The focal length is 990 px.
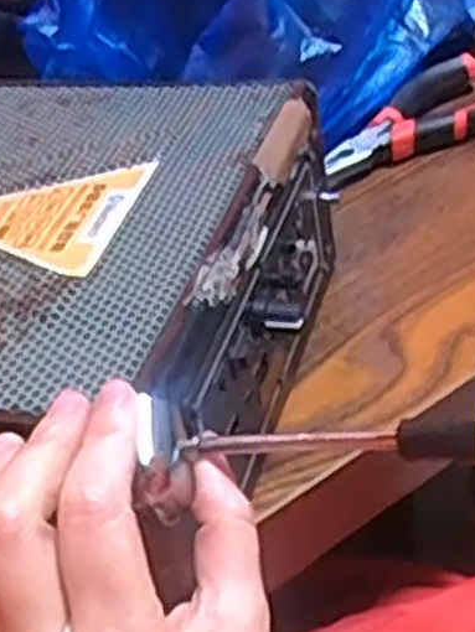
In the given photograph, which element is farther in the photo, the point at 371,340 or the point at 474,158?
the point at 474,158

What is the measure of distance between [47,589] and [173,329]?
8.7 cm

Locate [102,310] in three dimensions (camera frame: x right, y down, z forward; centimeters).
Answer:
(-4.0, -0.2, 30.4)

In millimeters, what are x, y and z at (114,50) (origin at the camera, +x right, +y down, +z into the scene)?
(-62, -136, 513)

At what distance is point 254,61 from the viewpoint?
1.516 feet

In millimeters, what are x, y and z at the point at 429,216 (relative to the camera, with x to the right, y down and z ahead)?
(94, -49, 479)

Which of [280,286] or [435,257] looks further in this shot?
[435,257]

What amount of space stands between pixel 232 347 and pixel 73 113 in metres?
0.148

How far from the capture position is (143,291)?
0.308m

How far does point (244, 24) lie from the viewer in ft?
1.524

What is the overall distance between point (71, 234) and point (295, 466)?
0.117 meters

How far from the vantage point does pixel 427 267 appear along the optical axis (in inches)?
17.67

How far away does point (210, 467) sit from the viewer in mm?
275

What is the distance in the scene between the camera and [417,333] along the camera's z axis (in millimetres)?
411

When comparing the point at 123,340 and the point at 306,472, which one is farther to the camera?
the point at 306,472

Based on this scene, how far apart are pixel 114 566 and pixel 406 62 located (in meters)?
0.387

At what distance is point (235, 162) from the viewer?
361mm

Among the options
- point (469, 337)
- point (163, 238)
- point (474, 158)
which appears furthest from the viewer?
point (474, 158)

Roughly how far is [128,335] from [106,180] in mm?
94

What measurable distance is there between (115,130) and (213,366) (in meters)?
0.131

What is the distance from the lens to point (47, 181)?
376 millimetres

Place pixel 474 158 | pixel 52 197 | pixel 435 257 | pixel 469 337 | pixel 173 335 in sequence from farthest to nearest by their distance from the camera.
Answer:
1. pixel 474 158
2. pixel 435 257
3. pixel 469 337
4. pixel 52 197
5. pixel 173 335

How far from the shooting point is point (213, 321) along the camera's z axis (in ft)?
1.011
